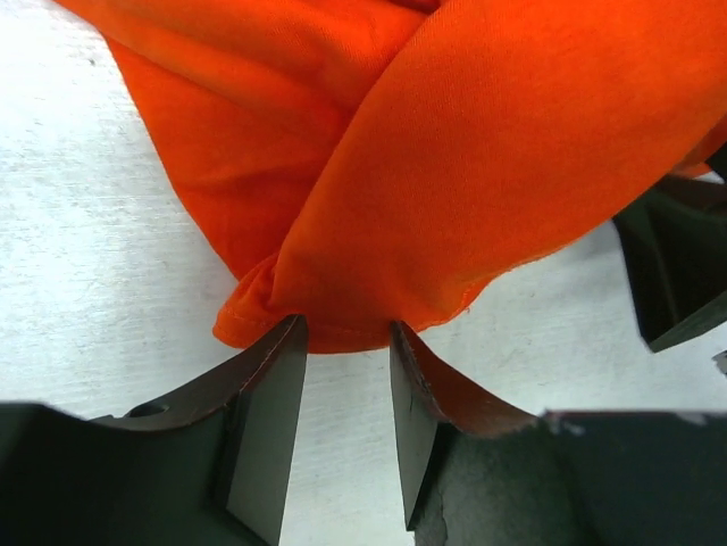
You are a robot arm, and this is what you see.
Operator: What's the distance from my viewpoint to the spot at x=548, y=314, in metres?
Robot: 0.221 metres.
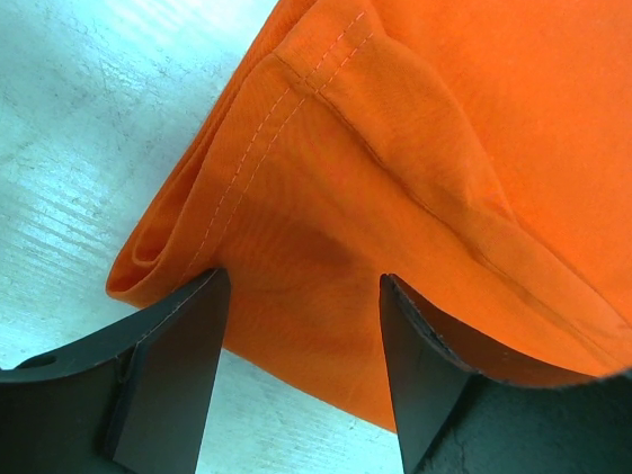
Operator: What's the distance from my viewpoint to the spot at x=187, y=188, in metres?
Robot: 0.138 metres.
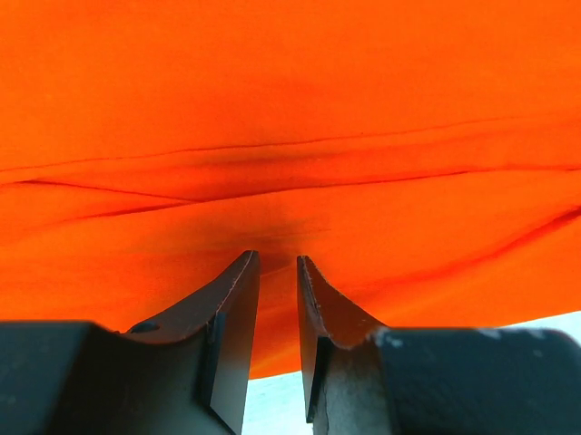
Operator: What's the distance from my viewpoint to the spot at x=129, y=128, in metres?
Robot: 0.129 metres.
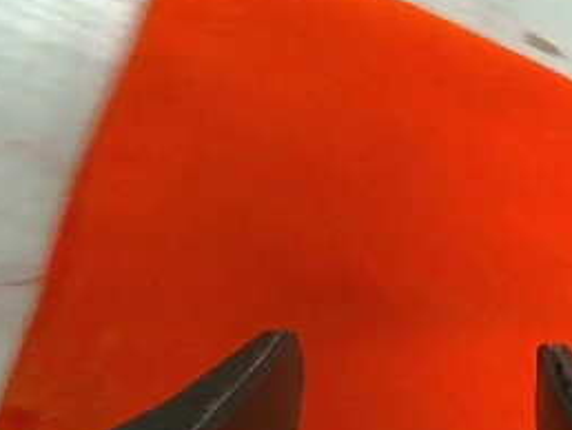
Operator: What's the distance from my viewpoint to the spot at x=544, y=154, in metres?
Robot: 0.229 metres.
